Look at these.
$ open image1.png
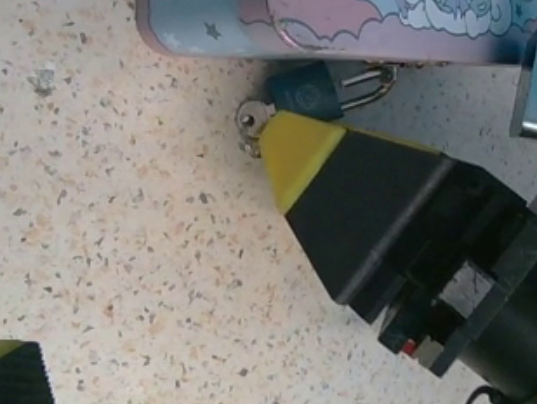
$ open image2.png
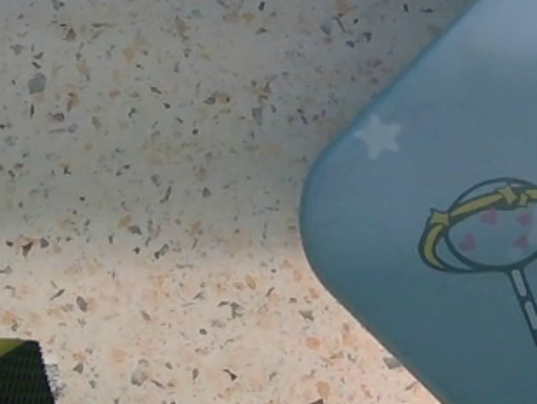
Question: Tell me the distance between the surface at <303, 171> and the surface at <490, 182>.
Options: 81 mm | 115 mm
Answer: 81 mm

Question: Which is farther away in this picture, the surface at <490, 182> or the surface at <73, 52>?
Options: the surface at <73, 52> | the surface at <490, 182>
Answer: the surface at <73, 52>

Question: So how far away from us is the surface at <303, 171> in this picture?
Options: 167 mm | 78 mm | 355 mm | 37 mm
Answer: 167 mm

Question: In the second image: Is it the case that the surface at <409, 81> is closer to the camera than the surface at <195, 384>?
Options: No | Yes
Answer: Yes

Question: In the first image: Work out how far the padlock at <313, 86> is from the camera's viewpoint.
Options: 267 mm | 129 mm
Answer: 267 mm

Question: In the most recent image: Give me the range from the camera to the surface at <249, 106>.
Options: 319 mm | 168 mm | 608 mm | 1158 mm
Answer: 168 mm

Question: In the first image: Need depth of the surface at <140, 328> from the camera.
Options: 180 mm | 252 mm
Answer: 252 mm

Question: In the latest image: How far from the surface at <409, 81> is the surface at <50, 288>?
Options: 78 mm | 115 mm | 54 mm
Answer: 115 mm

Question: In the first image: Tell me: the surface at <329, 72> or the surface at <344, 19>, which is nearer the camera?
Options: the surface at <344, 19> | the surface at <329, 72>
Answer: the surface at <344, 19>

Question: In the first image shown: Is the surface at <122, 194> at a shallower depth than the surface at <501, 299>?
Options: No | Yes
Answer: No

